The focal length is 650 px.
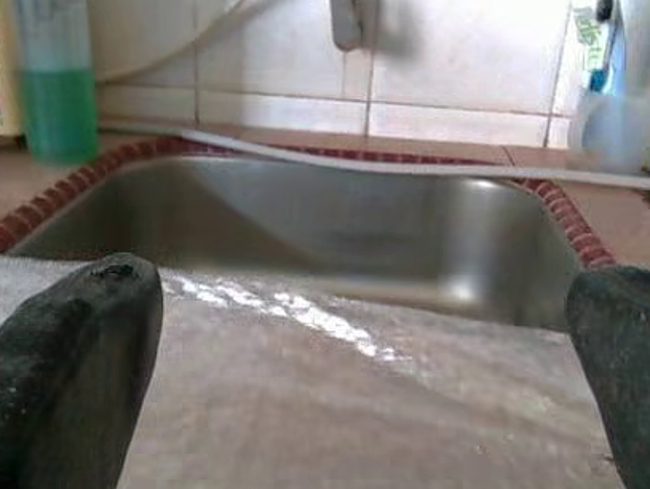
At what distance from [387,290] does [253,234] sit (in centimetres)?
15.2

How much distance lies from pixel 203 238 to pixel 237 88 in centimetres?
17.2

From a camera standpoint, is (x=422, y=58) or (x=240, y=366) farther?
(x=422, y=58)

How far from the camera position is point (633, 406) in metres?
0.086

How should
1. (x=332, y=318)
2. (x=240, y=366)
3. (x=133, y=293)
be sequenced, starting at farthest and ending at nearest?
(x=332, y=318) → (x=240, y=366) → (x=133, y=293)

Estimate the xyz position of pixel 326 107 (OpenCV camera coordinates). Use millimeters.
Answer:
(1, -150, 709)

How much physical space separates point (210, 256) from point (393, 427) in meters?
0.463

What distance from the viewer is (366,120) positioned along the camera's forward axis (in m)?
0.712

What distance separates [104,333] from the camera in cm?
7.6

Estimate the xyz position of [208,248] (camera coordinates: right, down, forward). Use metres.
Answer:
(-0.124, 0.004, 0.679)

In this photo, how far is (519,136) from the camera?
0.705 m

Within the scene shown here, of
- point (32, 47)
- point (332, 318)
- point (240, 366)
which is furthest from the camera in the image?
point (32, 47)

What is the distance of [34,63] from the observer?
1.717ft

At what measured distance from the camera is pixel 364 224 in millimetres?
664

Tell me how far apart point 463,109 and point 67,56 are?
1.319ft

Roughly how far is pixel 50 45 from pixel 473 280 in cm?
44.4

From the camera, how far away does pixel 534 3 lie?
2.145 feet

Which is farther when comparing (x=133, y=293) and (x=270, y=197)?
(x=270, y=197)

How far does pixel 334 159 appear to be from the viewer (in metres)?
0.637

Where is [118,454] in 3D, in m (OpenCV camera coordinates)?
(-0.028, 0.028, 0.086)

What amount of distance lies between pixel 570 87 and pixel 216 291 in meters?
0.515

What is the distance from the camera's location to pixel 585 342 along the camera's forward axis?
10.1 centimetres
